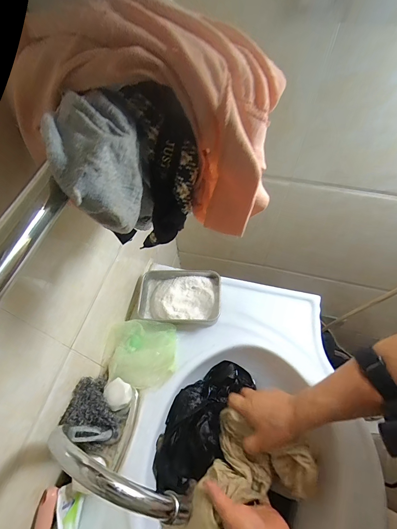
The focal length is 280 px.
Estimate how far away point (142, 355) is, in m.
0.463
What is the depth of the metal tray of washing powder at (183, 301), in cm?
53.0
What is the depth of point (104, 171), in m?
0.133
